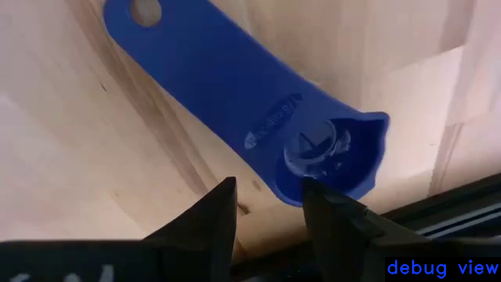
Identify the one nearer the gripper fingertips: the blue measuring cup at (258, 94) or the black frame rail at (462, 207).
The blue measuring cup.
